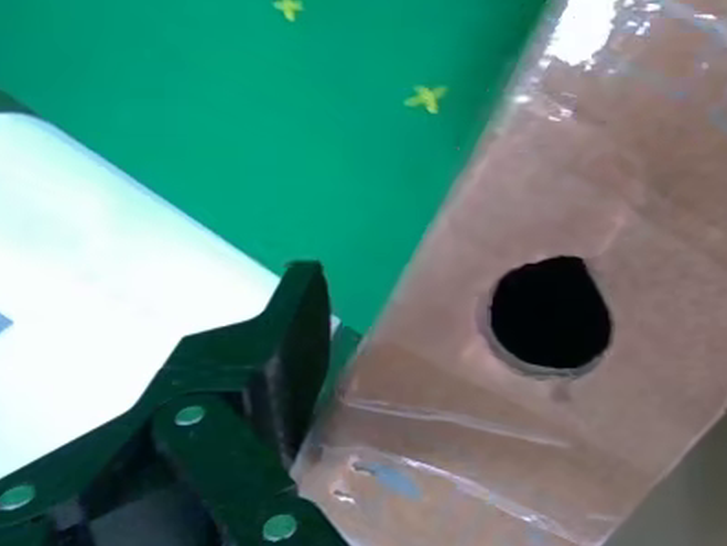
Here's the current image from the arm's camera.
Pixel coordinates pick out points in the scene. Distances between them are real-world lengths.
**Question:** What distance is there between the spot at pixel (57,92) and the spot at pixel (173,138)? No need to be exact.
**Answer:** 6 centimeters.

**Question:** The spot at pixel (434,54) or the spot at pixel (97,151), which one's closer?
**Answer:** The spot at pixel (434,54).

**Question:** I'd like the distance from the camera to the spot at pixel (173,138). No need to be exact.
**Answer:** 41 centimeters.

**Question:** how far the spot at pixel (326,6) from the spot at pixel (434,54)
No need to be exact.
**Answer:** 5 centimeters.

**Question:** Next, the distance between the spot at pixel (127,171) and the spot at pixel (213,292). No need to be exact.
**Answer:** 8 centimeters.

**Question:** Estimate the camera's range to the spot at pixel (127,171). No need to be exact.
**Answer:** 43 centimeters.

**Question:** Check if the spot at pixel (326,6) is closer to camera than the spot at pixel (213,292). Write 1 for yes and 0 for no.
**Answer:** 1

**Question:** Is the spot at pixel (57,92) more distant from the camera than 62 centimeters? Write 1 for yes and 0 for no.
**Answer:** 0

